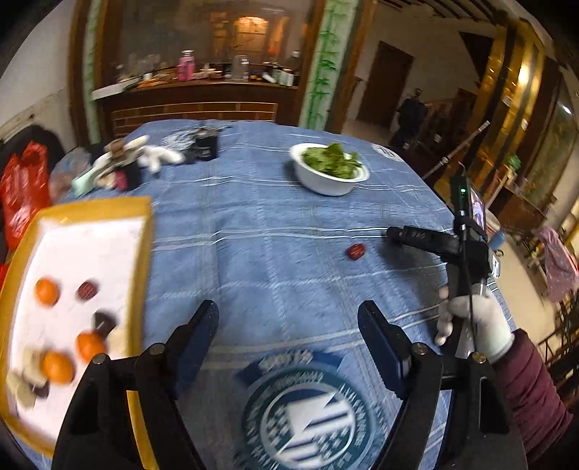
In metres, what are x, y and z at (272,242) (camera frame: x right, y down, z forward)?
(-0.021, -0.001, 0.284)

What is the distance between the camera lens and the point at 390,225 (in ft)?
1.194

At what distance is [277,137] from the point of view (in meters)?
0.527

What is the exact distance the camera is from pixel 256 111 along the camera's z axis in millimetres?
1013

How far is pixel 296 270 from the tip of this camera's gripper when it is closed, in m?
0.132

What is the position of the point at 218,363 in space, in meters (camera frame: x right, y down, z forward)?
(-0.063, 0.107, 0.171)

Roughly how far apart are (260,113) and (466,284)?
3.837 feet

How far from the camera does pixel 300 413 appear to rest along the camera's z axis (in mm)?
152

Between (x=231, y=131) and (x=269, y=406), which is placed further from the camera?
(x=231, y=131)

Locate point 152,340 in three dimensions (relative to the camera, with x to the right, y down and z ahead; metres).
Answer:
(-0.131, 0.093, 0.170)

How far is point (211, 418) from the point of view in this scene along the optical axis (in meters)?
0.133

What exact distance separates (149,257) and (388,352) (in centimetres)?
25.9

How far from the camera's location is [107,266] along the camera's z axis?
0.204 meters

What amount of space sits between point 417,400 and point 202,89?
1.246 m

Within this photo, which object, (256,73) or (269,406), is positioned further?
(256,73)

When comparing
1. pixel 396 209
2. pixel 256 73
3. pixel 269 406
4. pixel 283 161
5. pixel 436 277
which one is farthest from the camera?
pixel 256 73

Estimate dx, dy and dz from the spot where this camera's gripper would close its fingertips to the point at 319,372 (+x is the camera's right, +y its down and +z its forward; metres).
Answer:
(0.029, 0.088, 0.053)

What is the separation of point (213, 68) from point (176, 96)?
31.3 centimetres

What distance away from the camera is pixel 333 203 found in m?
0.367

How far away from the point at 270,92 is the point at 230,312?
112.6 cm

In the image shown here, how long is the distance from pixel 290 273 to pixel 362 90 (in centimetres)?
474.7

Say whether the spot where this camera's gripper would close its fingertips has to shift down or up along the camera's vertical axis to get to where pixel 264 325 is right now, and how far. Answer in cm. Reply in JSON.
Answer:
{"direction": "down", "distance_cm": 4.6}

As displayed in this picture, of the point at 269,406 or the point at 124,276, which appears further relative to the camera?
the point at 124,276

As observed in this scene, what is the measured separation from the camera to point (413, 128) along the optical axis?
8.000ft

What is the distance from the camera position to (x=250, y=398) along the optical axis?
15.5cm

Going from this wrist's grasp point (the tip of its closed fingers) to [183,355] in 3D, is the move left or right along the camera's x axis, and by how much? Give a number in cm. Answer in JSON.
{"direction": "left", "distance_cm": 4.0}

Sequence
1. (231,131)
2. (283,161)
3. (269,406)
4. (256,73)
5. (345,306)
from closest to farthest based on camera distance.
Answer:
(269,406) → (345,306) → (283,161) → (231,131) → (256,73)
